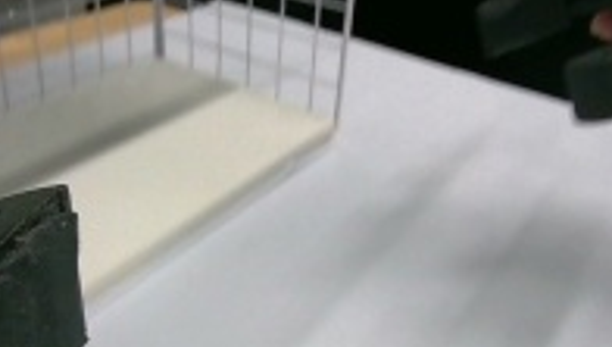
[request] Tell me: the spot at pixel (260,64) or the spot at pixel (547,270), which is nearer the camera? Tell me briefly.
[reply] The spot at pixel (547,270), I think.
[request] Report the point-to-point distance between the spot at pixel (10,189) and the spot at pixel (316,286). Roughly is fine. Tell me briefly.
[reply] Approximately 0.16 m.
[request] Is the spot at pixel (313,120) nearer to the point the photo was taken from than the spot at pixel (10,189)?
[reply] no
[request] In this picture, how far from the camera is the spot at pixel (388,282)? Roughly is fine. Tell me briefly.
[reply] Somewhere near 0.33 m.
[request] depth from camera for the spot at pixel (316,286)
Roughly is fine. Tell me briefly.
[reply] Roughly 0.32 m from the viewpoint.
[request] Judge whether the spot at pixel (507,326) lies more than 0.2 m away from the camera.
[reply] yes
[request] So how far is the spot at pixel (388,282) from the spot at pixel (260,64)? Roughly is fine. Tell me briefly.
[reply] Approximately 0.27 m.
